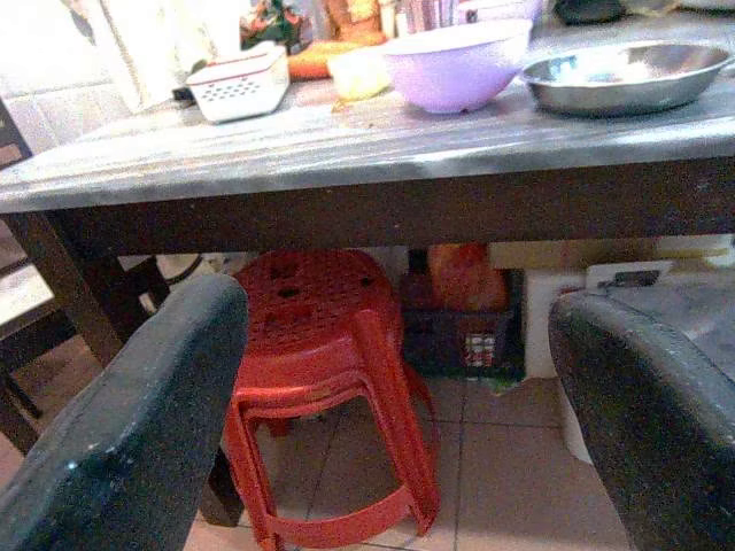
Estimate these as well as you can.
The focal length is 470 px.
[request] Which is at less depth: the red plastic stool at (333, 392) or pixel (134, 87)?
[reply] The red plastic stool at (333, 392)
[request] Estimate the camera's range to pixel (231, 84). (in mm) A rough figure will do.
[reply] About 554 millimeters
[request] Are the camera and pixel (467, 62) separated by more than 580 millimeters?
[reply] No
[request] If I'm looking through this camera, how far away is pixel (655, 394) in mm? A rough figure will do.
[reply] About 69 millimeters
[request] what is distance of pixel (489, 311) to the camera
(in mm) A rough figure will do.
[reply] About 1013 millimeters
